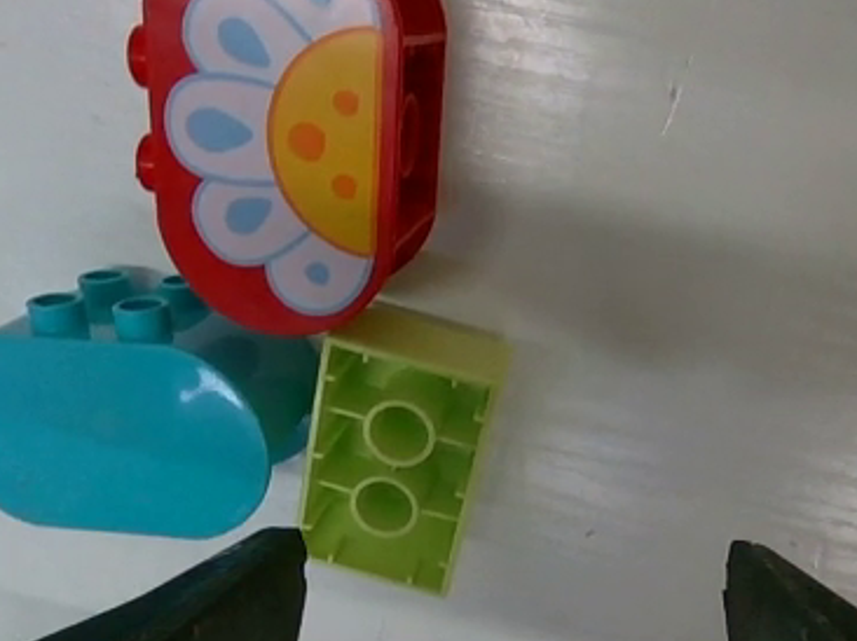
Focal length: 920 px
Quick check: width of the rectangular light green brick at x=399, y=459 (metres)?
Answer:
About 0.031 metres.
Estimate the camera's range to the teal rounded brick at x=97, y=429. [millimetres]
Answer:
About 162 millimetres.
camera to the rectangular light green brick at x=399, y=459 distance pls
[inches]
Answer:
About 6.6 inches.
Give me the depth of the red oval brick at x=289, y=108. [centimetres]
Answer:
About 13.5 centimetres.
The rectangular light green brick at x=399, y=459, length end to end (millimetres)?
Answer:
About 51 millimetres.
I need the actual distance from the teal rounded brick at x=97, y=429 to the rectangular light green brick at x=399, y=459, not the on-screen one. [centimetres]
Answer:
About 5.3 centimetres.
